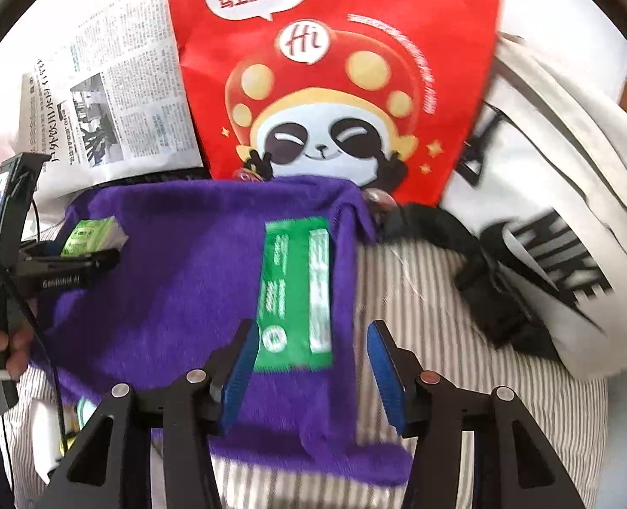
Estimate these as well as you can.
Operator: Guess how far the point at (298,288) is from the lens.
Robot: Maybe 0.192 m.
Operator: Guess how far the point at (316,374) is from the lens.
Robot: Maybe 0.160 m.
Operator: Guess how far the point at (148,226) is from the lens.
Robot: Maybe 0.238 m.
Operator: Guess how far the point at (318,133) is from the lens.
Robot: Maybe 0.187 m.
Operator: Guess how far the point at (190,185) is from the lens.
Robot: Maybe 0.226 m.
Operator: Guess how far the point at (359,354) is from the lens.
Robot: Maybe 0.175 m.
